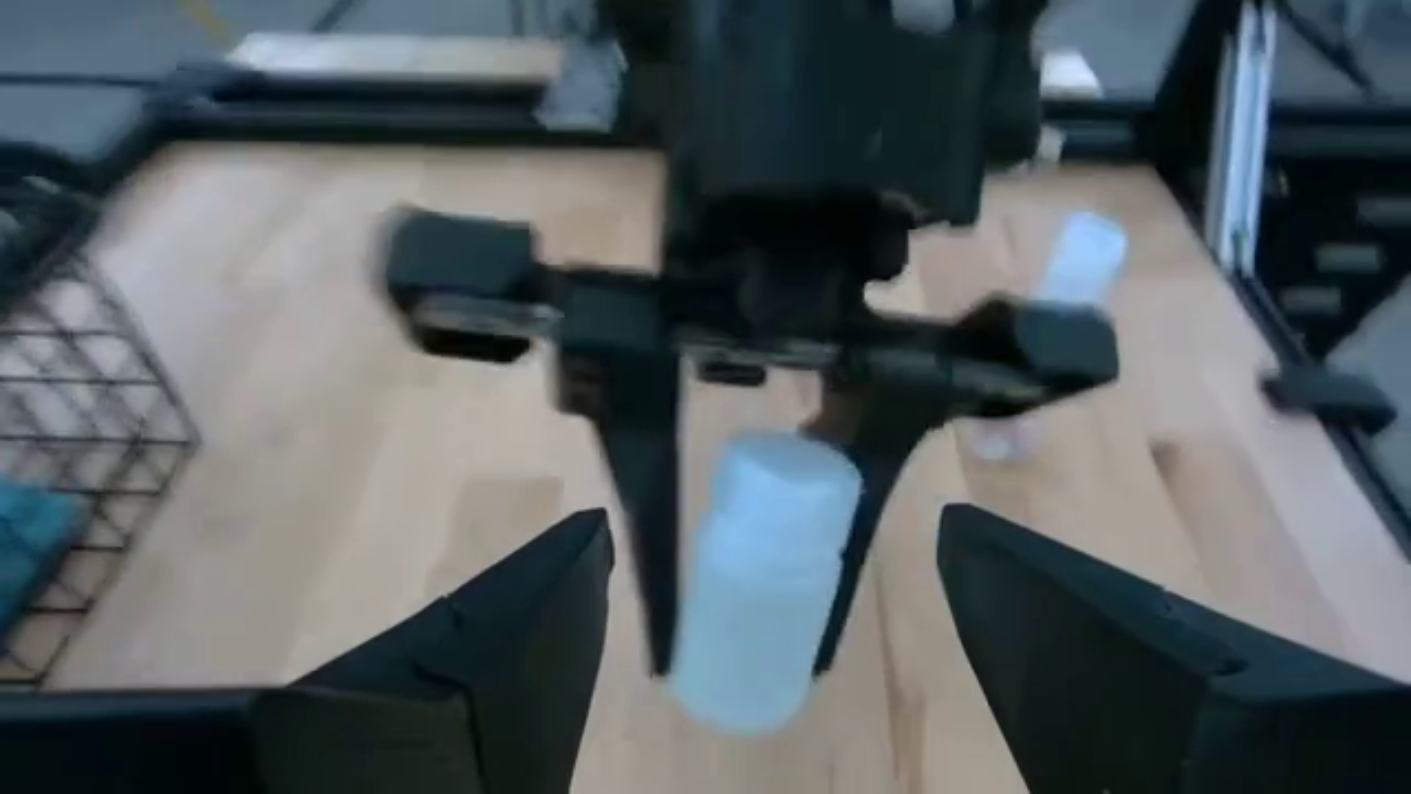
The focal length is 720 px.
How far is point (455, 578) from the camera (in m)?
0.30
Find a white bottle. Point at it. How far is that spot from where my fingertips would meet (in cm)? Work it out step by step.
Where the fingertips would meet: pixel (777, 529), depth: about 11.0 cm
White bottle: pixel (757, 572), depth: about 14.5 cm
Ahead = object depth - fingertip depth = 14.5 - 11.0 = 3.5 cm
Right of the fingertips: about -0.1 cm
Down from the fingertips: about 1.5 cm
Distance = sqrt(ahead^2 + right^2 + down^2) = sqrt(3.5^2 + (-0.1)^2 + 1.5^2) = 3.8 cm
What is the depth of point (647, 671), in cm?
27.7
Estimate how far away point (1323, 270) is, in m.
0.56
